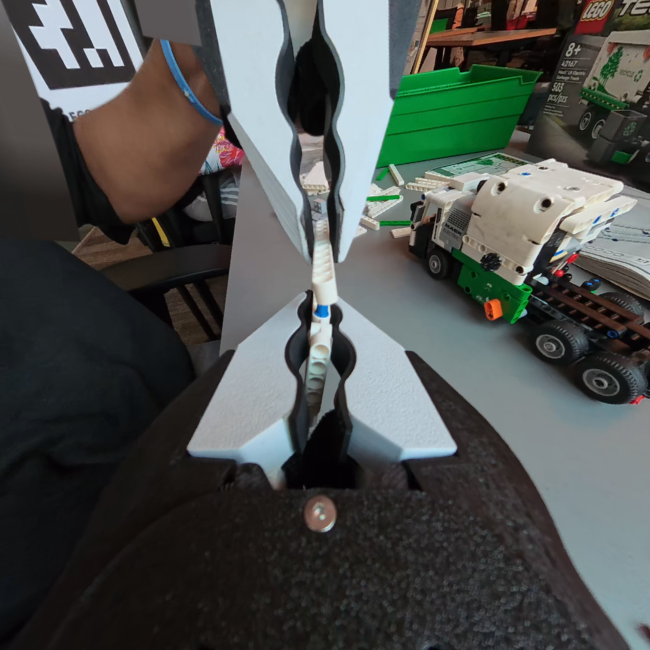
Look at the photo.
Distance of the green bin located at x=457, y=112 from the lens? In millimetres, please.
444 mm
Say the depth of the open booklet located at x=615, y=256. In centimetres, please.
24.0 cm
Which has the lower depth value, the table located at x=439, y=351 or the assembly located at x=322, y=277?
the assembly
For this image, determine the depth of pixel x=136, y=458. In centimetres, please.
6.3 cm
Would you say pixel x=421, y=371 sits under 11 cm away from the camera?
yes
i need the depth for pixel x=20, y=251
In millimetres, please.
212 mm
